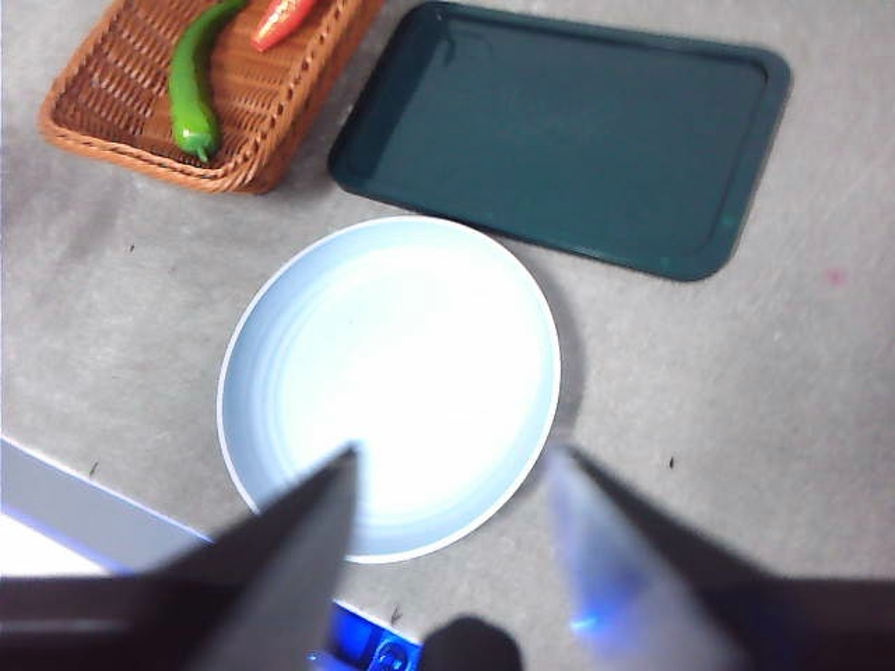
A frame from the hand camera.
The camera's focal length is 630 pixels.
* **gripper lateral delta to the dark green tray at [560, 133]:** 6.4 cm to the right
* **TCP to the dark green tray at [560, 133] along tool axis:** 31.6 cm
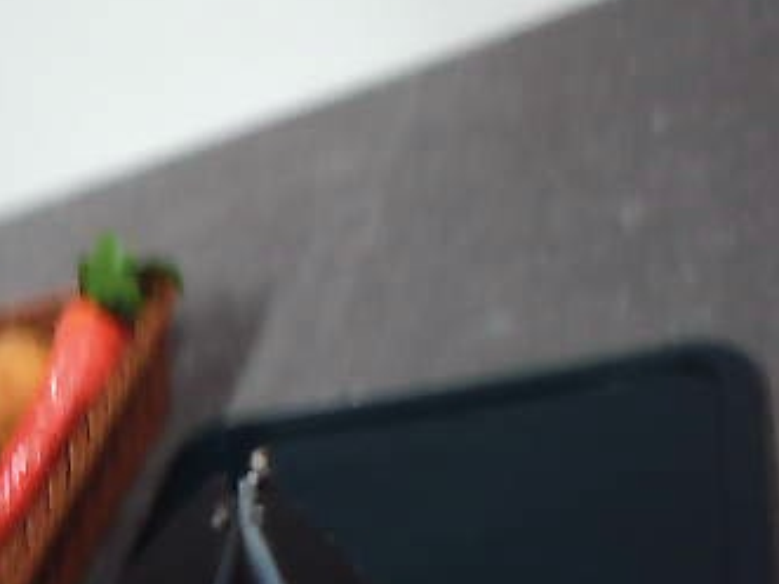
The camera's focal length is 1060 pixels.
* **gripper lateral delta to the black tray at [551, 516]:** 11.4 cm to the right
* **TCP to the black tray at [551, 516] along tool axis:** 23.1 cm
